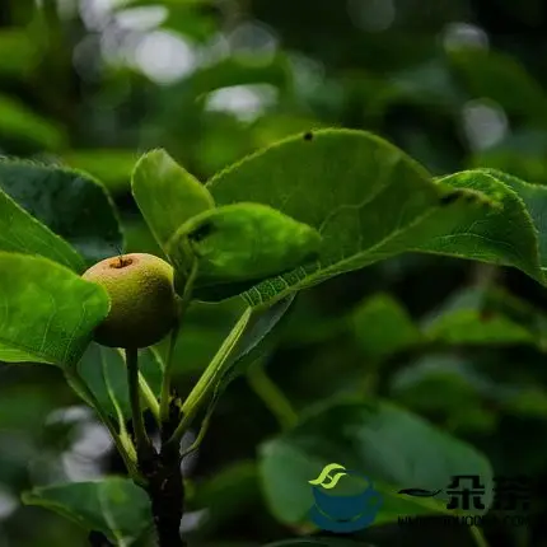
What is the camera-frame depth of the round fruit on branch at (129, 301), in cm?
86.9
